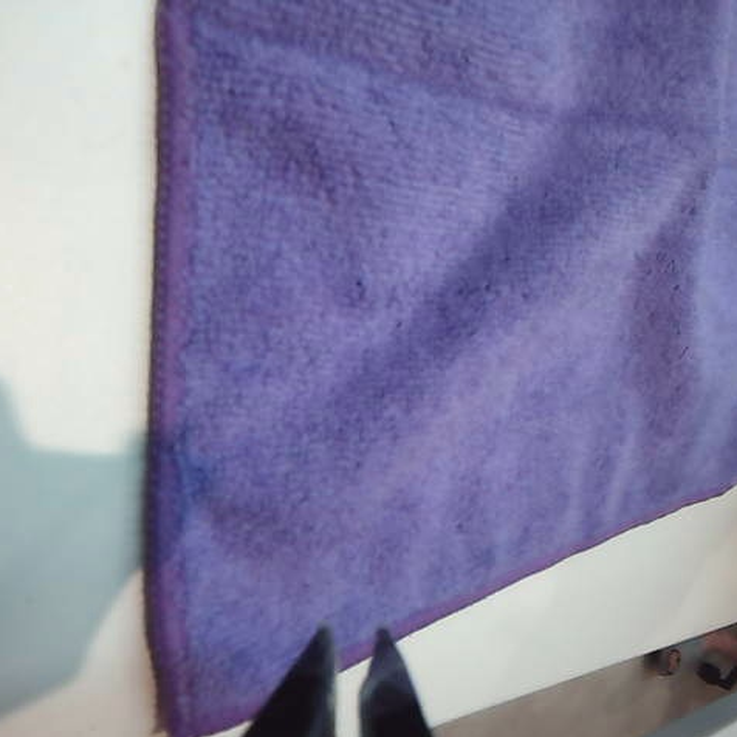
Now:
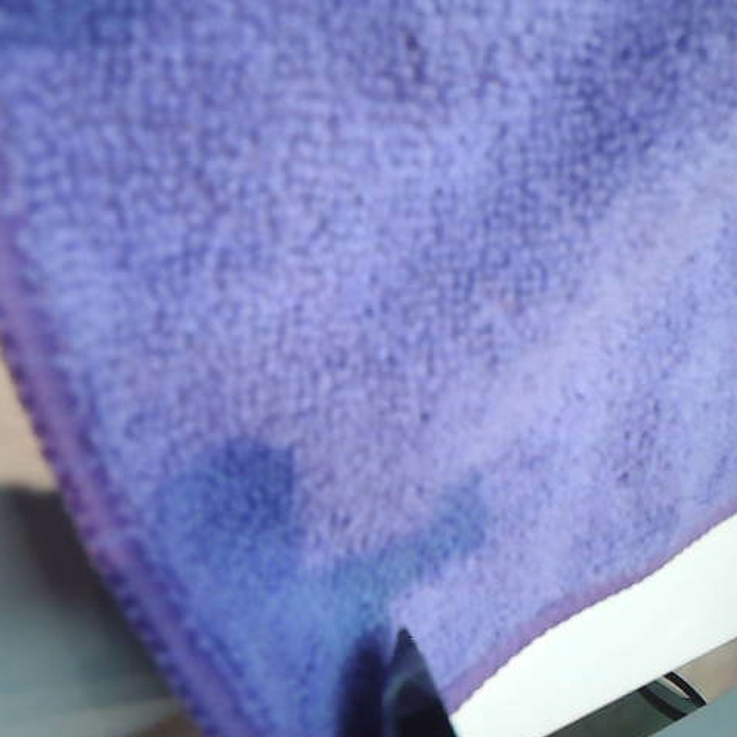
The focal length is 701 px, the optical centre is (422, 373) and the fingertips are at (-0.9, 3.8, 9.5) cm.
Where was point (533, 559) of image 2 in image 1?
[405, 575]
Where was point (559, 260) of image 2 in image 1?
[429, 386]
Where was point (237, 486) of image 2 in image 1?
[256, 494]
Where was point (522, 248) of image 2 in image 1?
[409, 378]
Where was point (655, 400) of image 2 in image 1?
[477, 477]
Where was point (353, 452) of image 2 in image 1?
[319, 481]
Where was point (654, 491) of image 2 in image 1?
[477, 538]
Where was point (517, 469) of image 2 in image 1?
[400, 510]
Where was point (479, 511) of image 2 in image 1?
[374, 533]
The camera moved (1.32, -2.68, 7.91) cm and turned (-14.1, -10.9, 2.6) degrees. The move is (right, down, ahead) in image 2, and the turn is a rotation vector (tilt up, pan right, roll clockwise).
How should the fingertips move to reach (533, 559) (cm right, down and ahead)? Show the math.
In image 1: (405, 575)
Lens distortion: small
With the camera's turn undone = (405, 575) rotated by (14.1, 10.9, -2.6) degrees = (543, 396)
Parallax in y = 396 − 559 = -163 px
Pixels from centre = 396 − 373 = 23 px
Depth = (focal length × move down − pixels from centre × move ahead) ÷ parallax = (701 × (-2.68) − 23 × 7.91) ÷ (-163) = (-1878.68 − 181.93) ÷ (-163) = -2060.61 ÷ (-163) = 12.6 cm
Right of the camera = (x − centre x) × depth ÷ focal length = (533 − 422) × 12.6 ÷ 701 = 2.0 cm
Down from the camera = (y − centre y) × depth ÷ focal length = (559 − 373) × 12.6 ÷ 701 = 3.3 cm
From the fingertips = (right, down, depth) − fingertips = (2.0, 3.3, 12.6) − (-0.9, 3.8, 9.5) = (2.9, -0.5, 3.1) cm
Between the fingers? no
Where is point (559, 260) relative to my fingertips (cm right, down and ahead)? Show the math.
In image 1: (429, 386)
Lens distortion: small
With the camera's turn undone = (429, 386) rotated by (14.1, 10.9, -2.6) degrees = (563, 205)
Parallax in y = 205 − 260 = -55 px
Pixels from centre = 205 − 373 = -168 px
Depth = (focal length × move down − pixels from centre × move ahead) ÷ parallax = (701 × (-2.68) − (-168) × 7.91) ÷ (-55) = (-1878.68 − (-1328.88)) ÷ (-55) = -549.8 ÷ (-55) = 10.0 cm
Right of the camera = (x − centre x) × depth ÷ focal length = (559 − 422) × 10.0 ÷ 701 = 2.0 cm
Down from the camera = (y − centre y) × depth ÷ focal length = (260 − 373) × 10.0 ÷ 701 = -1.6 cm
From the fingertips = (right, down, depth) − fingertips = (2.0, -1.6, 10.0) − (-0.9, 3.8, 9.5) = (2.9, -5.4, 0.5) cm
Between the fingers? no
